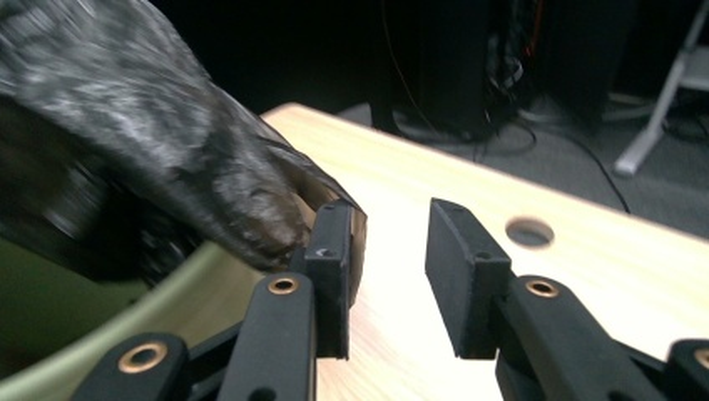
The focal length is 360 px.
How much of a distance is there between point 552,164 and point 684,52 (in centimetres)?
61.9

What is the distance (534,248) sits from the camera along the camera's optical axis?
0.381 m

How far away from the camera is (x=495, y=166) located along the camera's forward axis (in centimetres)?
164.3

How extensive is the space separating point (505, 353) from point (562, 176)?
170.4 cm

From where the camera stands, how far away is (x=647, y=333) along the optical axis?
295mm

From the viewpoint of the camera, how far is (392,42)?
1.602 metres

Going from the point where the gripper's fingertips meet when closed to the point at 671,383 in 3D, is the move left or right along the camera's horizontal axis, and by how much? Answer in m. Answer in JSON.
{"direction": "right", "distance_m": 0.039}

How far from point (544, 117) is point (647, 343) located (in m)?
1.869

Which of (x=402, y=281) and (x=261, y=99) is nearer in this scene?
(x=402, y=281)

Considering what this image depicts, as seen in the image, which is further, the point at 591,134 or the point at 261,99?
the point at 591,134

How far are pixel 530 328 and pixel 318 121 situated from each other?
26.12 inches

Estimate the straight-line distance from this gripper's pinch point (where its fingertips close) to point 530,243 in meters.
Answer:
0.331

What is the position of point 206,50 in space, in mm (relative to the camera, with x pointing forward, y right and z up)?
(1192, -486, 493)

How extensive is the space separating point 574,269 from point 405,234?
173mm

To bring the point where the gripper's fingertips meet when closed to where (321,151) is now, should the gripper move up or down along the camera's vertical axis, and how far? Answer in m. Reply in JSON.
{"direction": "up", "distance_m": 0.088}

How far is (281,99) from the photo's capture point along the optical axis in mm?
1452

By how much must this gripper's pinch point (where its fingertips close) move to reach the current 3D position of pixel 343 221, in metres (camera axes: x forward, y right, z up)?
(-0.023, -0.011, 0.001)

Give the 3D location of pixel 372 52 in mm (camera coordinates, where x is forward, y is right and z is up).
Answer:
(1577, 78, 643)

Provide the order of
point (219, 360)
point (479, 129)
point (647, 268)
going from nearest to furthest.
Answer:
point (219, 360), point (647, 268), point (479, 129)

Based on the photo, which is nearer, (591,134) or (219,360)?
(219,360)

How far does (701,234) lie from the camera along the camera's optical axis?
1.200 meters

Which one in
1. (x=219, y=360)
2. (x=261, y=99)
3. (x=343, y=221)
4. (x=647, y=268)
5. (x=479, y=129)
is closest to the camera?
(x=219, y=360)

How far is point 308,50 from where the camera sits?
4.767ft

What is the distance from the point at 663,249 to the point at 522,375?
0.402 meters

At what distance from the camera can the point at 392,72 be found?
1.671m

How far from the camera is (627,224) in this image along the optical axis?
38.9cm

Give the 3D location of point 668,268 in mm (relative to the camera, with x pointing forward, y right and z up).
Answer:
(341, 296, -64)
